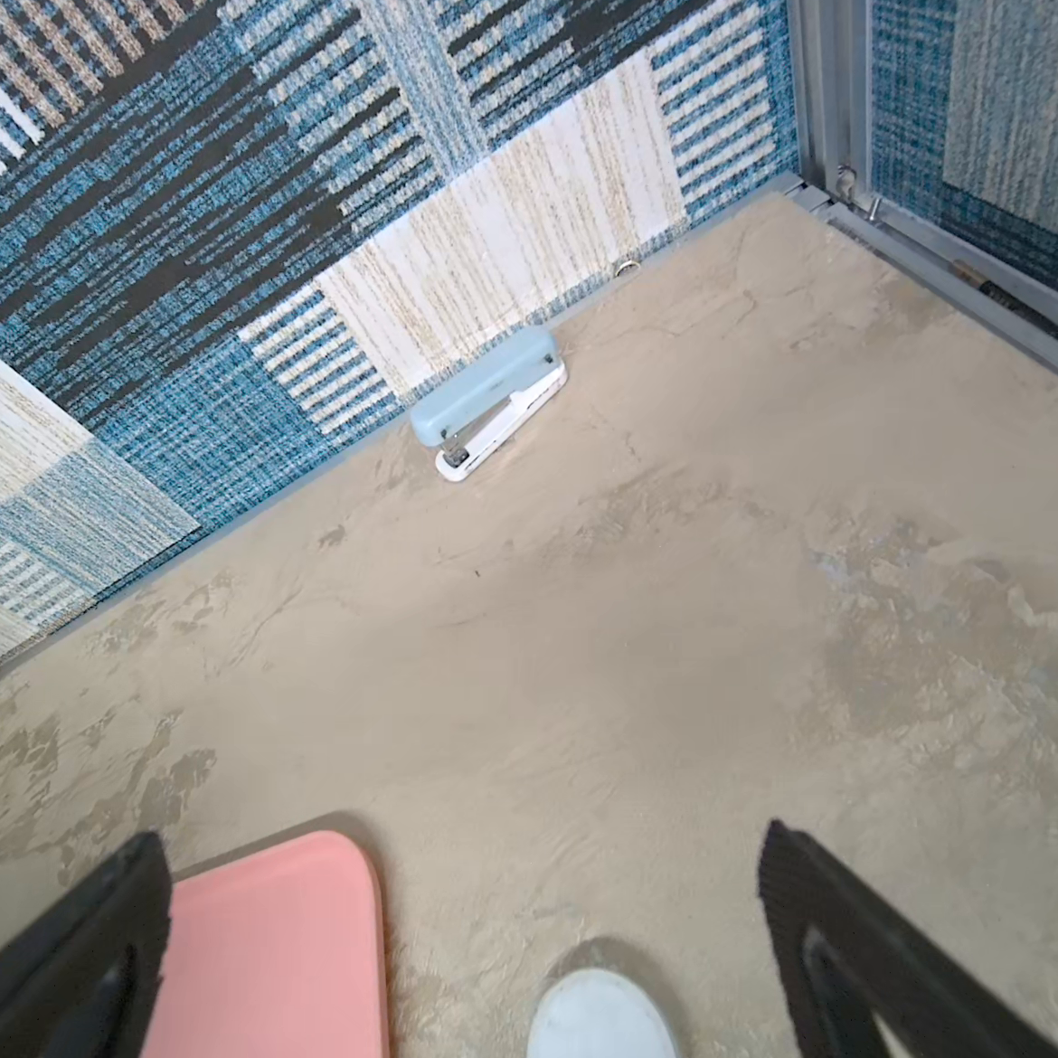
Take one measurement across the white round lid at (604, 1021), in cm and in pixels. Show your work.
Real span ≈ 4.9 cm
Edge pixels: (531, 1021), (668, 1021)
Apparent span = 668 - 531 = 137 px
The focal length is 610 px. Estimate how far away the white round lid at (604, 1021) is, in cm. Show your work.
Depth = focal length × real span / apparent span = 610 × 4.9 / 137 = 21.8 cm
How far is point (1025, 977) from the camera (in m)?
0.181
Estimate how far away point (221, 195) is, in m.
0.395
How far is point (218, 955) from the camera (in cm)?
30.4
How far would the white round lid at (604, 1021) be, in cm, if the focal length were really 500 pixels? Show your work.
Depth = focal length × real span / apparent span = 500 × 4.9 / 137 = 17.9 cm
